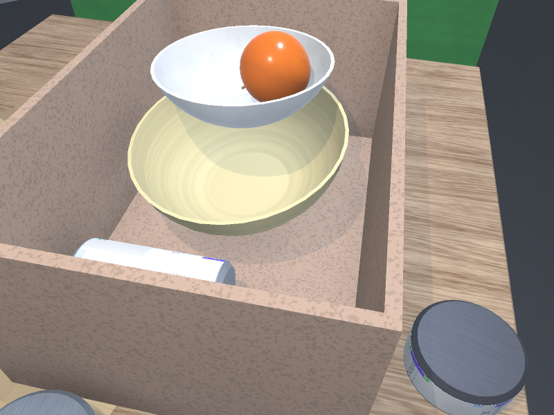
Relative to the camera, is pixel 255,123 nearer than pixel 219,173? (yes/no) yes
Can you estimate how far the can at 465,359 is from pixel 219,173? About 28.1 cm apart.
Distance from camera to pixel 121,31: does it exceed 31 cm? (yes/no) yes
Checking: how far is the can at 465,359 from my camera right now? Close to 33.6 cm.
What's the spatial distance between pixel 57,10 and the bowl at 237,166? approx 254.9 cm
